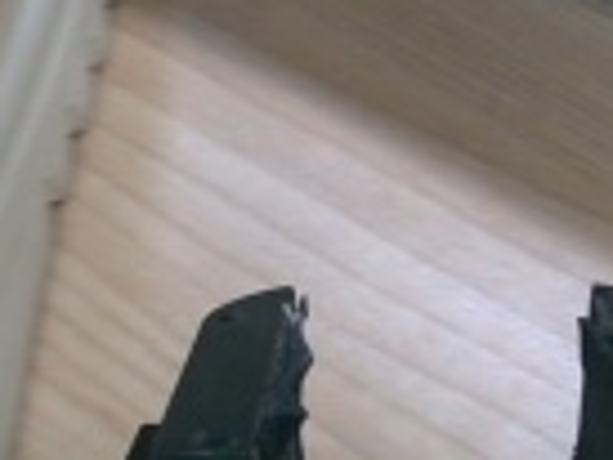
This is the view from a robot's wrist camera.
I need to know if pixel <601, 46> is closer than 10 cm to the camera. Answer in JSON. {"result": false}
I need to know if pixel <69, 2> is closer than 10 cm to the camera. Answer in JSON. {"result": false}
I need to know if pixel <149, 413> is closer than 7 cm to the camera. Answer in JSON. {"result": false}
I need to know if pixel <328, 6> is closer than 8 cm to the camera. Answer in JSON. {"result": false}
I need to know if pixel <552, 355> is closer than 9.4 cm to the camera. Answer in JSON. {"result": false}
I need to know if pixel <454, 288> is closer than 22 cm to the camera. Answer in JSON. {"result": true}
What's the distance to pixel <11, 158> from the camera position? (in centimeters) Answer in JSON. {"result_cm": 17.5}
